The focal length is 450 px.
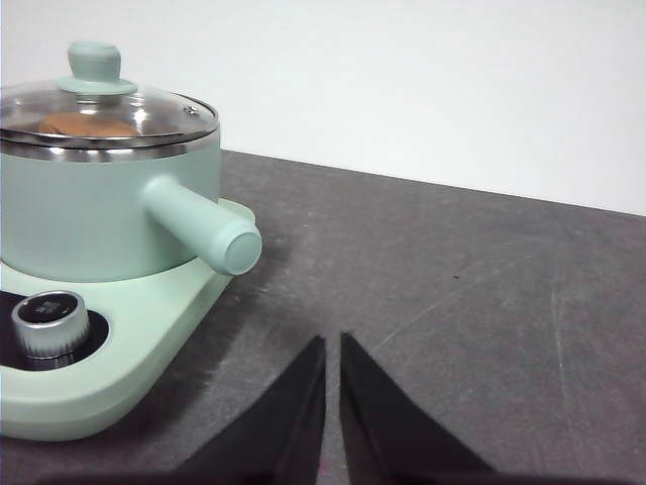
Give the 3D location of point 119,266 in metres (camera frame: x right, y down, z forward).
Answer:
(-0.132, 0.016, 0.285)

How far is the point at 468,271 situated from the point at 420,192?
0.737 ft

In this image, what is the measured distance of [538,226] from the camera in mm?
602

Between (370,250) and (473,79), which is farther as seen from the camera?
(473,79)

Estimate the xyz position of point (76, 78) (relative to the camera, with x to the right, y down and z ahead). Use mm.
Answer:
(-161, -103, 290)

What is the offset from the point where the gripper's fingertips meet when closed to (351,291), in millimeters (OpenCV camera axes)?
(18, 16, 286)

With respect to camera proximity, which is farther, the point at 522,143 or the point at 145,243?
the point at 522,143

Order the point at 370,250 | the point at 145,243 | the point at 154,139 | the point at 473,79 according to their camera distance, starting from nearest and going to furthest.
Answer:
the point at 154,139
the point at 145,243
the point at 370,250
the point at 473,79

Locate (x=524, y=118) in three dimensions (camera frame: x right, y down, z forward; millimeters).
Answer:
(277, -175, 656)

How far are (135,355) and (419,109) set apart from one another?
1.811 ft

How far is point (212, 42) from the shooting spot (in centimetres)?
66.3

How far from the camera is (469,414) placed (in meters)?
0.296

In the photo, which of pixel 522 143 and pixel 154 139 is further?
pixel 522 143

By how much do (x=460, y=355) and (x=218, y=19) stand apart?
0.564 meters

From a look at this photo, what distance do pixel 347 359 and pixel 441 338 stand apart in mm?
276

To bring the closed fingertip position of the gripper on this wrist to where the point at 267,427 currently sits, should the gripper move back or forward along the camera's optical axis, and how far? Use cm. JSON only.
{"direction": "back", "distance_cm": 4.6}

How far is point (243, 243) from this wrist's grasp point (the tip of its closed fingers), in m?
0.121

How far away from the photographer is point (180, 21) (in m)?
0.655

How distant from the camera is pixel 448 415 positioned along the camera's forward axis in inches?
11.55

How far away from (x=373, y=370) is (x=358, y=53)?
621mm

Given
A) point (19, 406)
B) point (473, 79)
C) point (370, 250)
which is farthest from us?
point (473, 79)

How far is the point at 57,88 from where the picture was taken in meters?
0.289

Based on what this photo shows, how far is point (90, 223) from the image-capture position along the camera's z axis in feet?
0.877

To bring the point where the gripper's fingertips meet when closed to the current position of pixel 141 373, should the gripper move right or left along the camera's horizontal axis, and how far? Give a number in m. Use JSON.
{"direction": "left", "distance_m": 0.098}

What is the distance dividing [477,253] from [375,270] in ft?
0.440

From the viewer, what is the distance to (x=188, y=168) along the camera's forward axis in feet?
0.942

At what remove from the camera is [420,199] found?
64.2 centimetres
